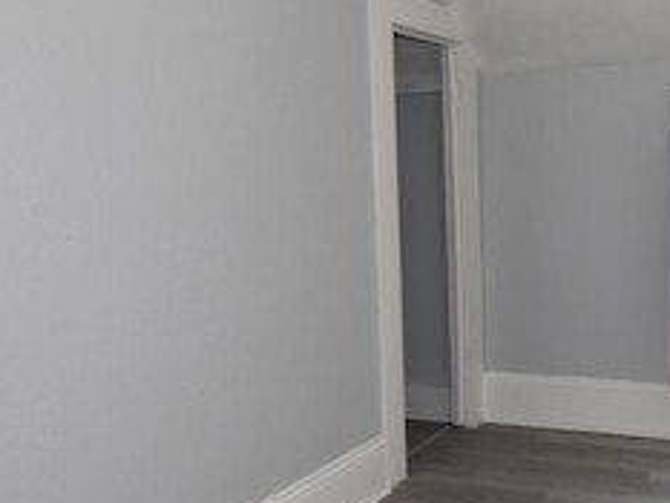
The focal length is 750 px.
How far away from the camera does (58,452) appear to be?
6.72 feet

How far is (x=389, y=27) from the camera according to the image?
3009 mm

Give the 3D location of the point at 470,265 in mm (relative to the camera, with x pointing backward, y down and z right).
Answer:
(-3701, 67, 700)

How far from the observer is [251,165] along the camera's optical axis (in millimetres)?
2493

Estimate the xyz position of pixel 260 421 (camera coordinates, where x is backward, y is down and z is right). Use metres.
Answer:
(-2.57, 0.53, -0.20)

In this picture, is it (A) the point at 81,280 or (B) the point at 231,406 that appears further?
(B) the point at 231,406

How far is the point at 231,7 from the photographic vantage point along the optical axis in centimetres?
240

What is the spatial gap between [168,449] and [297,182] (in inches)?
36.1

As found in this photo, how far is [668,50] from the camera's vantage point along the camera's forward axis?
3128 mm

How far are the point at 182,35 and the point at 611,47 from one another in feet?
6.54

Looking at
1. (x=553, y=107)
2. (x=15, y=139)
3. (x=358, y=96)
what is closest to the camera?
(x=15, y=139)

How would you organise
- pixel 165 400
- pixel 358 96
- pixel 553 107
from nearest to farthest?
pixel 165 400
pixel 358 96
pixel 553 107

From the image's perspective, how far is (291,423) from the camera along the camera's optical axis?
8.83 ft

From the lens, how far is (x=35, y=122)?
196 cm

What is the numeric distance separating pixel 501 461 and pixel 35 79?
238 cm

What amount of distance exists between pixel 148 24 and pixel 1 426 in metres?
1.05

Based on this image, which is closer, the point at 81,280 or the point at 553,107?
the point at 81,280

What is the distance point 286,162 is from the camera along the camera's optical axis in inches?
103

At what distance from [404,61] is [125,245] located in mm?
2216

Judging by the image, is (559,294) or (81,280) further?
(559,294)

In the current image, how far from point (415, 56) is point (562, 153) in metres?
0.94

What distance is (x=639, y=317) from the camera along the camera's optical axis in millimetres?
3373

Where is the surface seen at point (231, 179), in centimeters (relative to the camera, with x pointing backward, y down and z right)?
(-243, -23, -28)
